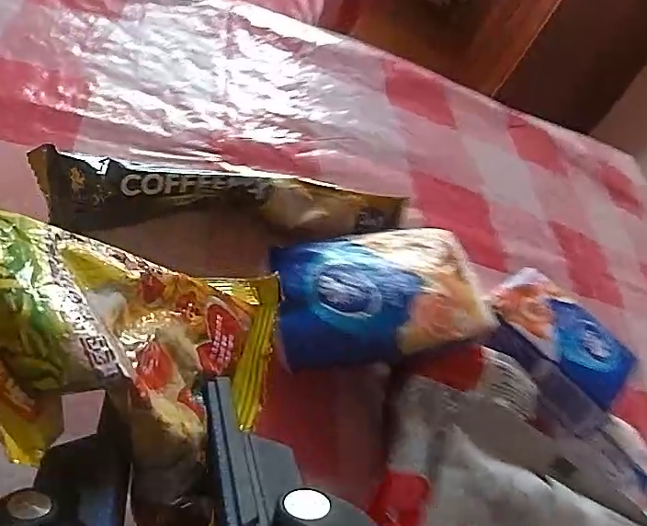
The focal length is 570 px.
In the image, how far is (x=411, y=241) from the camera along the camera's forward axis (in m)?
0.220

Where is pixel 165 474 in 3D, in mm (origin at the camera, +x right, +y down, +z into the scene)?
(-27, 38, 93)

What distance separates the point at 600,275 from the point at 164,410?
1.089 feet

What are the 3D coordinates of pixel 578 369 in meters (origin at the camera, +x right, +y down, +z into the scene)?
(0.108, 0.042, 0.215)

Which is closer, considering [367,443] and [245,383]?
[245,383]

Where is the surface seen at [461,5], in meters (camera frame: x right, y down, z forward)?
(0.634, -1.047, 2.153)

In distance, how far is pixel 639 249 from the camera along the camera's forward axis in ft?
1.319

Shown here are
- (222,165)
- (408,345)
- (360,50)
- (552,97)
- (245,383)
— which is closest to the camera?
(245,383)

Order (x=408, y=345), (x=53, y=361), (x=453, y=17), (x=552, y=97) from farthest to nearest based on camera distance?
(x=453, y=17) > (x=552, y=97) > (x=408, y=345) > (x=53, y=361)

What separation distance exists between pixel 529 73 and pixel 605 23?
0.267 m

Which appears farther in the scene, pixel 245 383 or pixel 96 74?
pixel 96 74

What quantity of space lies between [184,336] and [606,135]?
1.579m

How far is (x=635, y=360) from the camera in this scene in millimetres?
230

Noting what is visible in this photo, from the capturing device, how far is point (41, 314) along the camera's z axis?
0.080 m

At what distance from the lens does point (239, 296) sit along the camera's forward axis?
0.140 metres

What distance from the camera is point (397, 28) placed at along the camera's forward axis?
78.65 inches

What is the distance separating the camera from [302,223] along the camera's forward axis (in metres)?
0.219

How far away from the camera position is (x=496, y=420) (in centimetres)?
19.2

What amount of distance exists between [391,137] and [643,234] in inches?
10.42

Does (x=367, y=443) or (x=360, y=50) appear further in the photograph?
(x=360, y=50)

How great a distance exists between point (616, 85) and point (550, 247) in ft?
4.405

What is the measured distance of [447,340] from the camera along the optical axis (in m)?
0.189

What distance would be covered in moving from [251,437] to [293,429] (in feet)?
0.293
